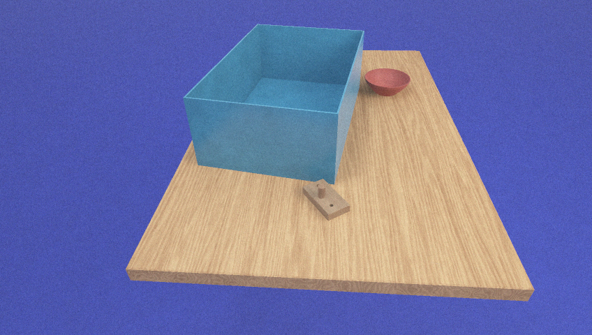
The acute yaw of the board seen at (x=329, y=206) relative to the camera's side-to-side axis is 60°.
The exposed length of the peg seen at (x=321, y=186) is 0.022 meters.
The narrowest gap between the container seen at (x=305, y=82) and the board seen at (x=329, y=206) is 0.004 meters.
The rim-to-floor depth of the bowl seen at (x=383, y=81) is 0.035 meters.
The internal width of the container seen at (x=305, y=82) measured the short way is 0.263 meters.
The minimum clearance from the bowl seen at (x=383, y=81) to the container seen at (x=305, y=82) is 0.012 meters.
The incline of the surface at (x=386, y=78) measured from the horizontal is 49°.
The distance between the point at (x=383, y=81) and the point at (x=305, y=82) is 0.205 meters.
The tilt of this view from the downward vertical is 52°.
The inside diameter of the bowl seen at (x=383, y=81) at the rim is 0.109 meters.
